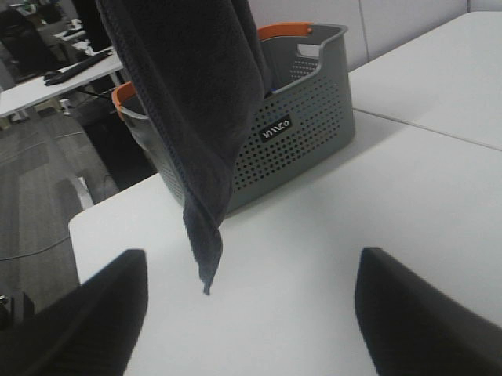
[request] Depth estimate for the grey basket located at (303, 123), please. (in centimetres) Roughly is fine. Number only.
[reply] 50
[request] distance left right from fingers to the grey basket located at (303, 123)? (in centimetres) Roughly is fine. Number only. Use signs: + is left.
[reply] -8
